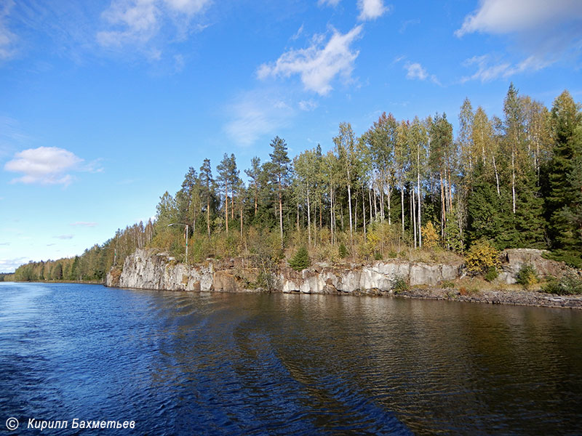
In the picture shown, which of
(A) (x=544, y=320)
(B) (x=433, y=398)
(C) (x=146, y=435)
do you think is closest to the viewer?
(C) (x=146, y=435)

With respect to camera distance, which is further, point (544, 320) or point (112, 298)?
point (112, 298)

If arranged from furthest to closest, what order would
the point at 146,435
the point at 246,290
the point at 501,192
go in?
1. the point at 246,290
2. the point at 501,192
3. the point at 146,435

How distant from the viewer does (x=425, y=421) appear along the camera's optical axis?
10.3 meters

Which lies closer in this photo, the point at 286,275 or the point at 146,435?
the point at 146,435

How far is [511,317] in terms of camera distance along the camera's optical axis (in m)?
27.9

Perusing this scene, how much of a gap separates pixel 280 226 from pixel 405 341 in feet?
158

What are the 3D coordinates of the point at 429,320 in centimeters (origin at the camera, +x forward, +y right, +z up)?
(2695, 1218, -905)

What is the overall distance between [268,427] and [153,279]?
242ft

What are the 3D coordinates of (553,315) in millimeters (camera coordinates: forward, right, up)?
(28078, 24012, -8959)

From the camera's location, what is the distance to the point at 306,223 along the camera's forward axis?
74.7m

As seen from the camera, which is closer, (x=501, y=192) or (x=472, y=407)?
(x=472, y=407)

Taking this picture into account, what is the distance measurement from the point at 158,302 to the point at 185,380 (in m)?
33.2

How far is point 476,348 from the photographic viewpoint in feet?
60.5

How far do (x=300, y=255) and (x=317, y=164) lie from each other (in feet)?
66.7

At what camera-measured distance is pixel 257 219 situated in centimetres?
7131

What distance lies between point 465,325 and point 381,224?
2930cm

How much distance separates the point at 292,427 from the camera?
9.95m

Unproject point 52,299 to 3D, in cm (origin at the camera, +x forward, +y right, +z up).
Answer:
(5553, -4314, -1469)

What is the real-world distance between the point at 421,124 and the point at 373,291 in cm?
3053

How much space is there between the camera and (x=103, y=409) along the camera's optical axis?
37.2ft

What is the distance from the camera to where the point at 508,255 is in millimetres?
42062

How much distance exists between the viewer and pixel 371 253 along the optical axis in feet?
173
